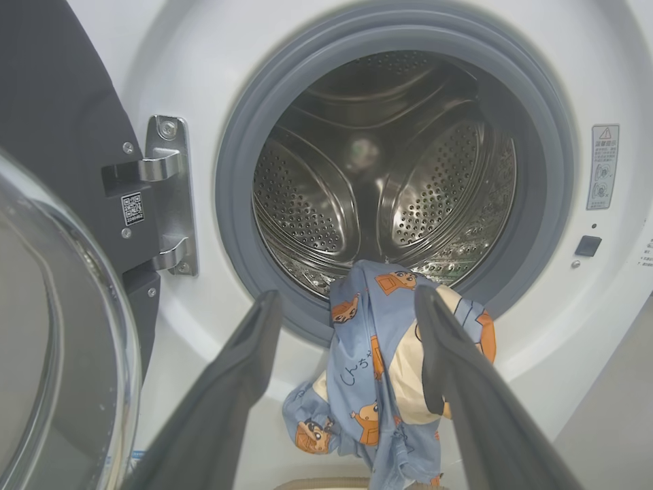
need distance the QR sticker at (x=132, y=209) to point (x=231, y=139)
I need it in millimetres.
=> 84
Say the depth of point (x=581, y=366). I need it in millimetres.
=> 361
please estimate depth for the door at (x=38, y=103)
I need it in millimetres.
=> 153
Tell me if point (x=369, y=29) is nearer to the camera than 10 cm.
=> No.
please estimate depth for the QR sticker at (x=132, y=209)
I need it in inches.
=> 8.9
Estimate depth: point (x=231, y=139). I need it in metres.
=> 0.257
